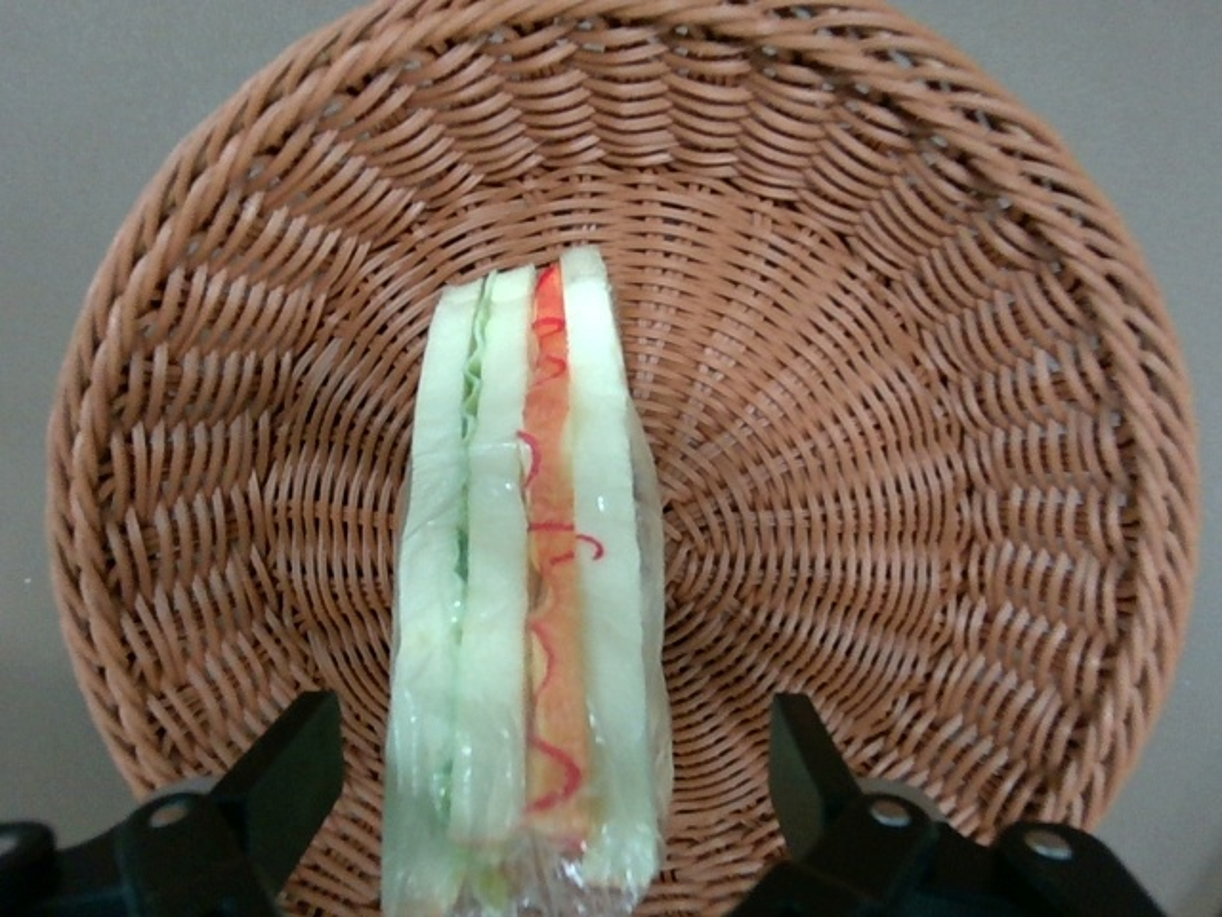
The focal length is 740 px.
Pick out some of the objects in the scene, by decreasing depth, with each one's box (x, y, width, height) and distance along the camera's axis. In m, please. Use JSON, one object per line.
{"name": "brown wicker basket", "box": [50, 0, 1147, 915], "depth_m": 0.220}
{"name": "wrapped sandwich", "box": [382, 248, 290, 669], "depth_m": 0.128}

